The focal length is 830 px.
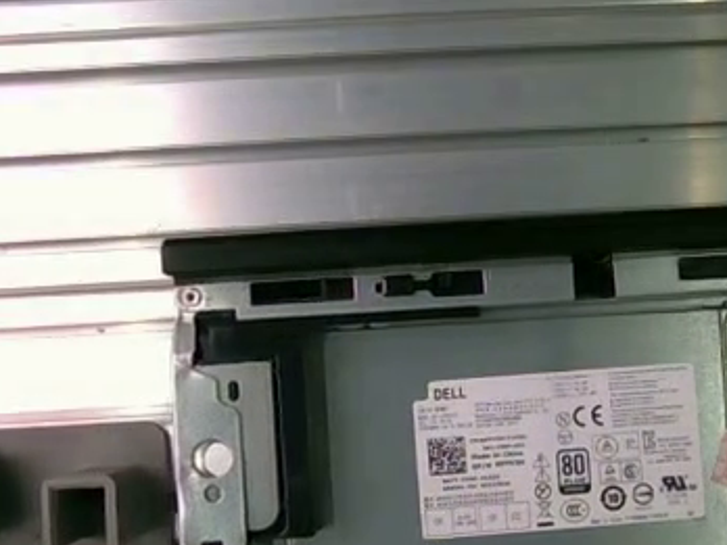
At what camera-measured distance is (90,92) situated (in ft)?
1.32

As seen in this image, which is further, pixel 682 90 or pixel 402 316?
pixel 682 90

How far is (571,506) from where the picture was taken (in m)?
0.21

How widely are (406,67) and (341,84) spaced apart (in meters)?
0.03

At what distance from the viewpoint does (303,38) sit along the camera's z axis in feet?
1.31

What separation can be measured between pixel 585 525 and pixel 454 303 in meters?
0.07

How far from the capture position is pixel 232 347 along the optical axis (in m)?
0.21

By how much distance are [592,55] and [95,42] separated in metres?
0.23

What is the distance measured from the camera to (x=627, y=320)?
21.9 cm

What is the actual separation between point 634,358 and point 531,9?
0.758ft

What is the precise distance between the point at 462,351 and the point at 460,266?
0.02m

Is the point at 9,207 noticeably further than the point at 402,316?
Yes

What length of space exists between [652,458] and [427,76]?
234mm

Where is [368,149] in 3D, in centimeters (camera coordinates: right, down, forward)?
(0.3, -5.6, 39.2)

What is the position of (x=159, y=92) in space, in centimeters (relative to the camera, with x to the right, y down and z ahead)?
(-9.4, -8.2, 40.0)

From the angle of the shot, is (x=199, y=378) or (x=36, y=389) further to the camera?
(x=36, y=389)

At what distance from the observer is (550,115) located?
1.280 ft

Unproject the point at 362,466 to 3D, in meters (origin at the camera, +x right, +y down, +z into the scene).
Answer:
(0.000, 0.052, 0.218)

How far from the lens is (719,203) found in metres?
0.38

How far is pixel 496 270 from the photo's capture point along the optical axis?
0.21m

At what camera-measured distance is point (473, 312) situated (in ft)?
0.71
